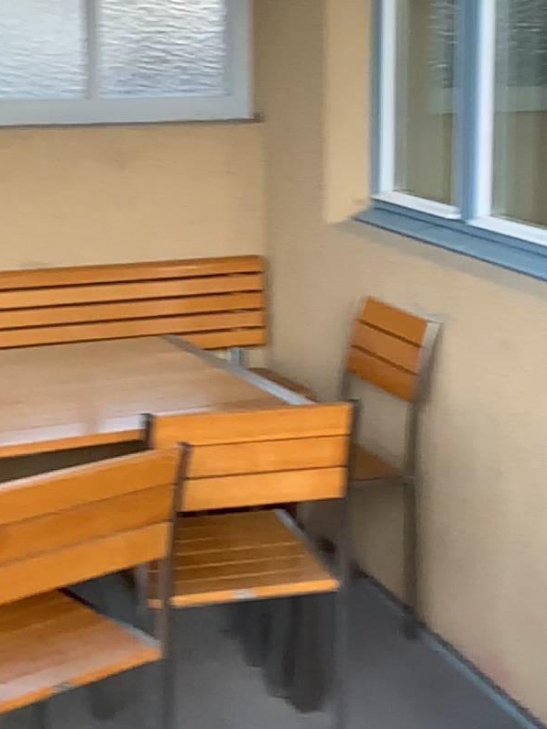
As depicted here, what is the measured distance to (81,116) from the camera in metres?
4.81

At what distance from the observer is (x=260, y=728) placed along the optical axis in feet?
11.2

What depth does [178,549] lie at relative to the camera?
3.35 meters

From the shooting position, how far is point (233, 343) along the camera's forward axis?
4.93 m

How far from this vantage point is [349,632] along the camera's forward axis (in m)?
3.97

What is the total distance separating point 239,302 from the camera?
16.2ft

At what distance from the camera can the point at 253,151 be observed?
16.2 feet

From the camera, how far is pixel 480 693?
3.64 metres
